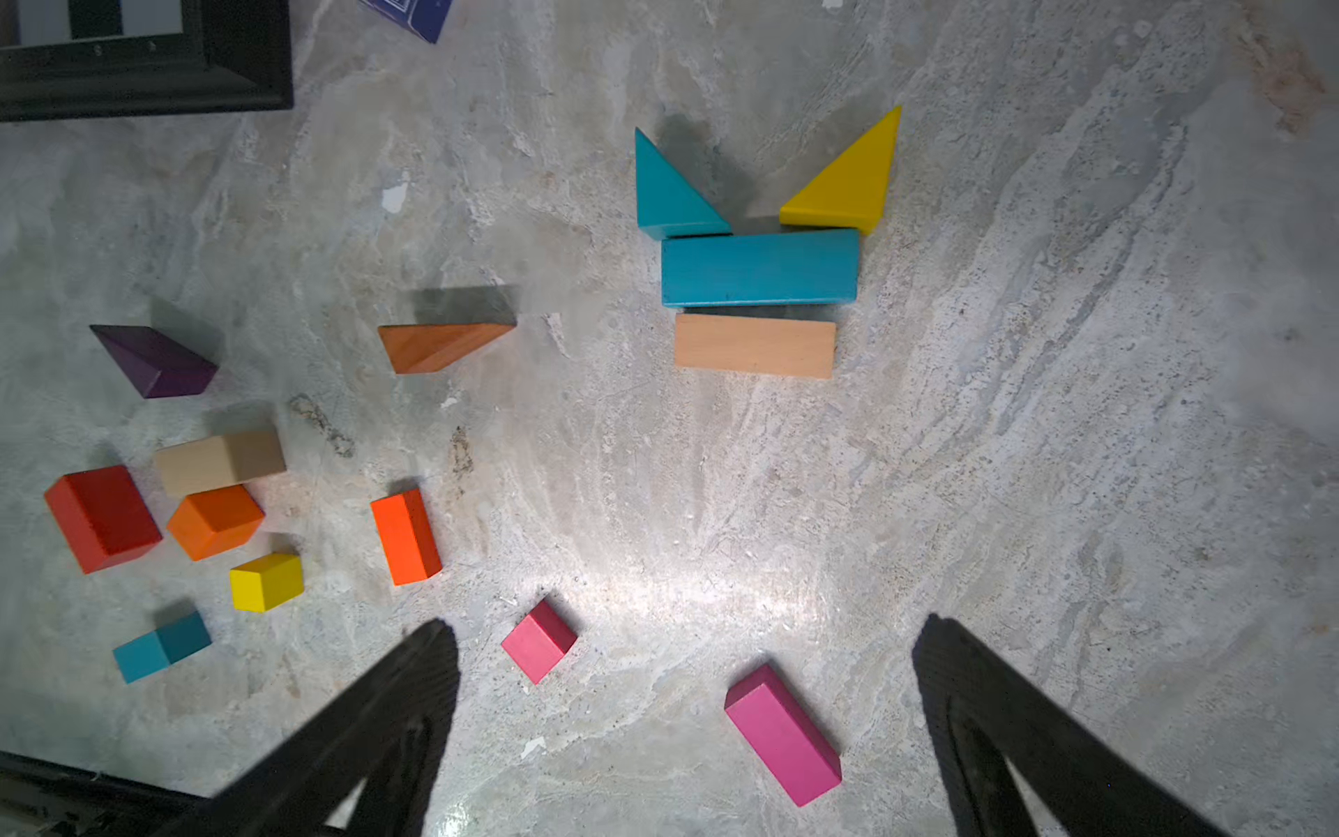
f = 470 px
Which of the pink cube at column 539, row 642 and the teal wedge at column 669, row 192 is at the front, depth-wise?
teal wedge
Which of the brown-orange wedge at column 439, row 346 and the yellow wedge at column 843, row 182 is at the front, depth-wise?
yellow wedge
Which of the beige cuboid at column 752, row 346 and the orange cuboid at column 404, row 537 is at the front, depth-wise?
beige cuboid
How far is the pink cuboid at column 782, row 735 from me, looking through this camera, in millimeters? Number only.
237
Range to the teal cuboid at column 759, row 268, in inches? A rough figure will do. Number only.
8
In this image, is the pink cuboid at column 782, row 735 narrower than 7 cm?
Yes.
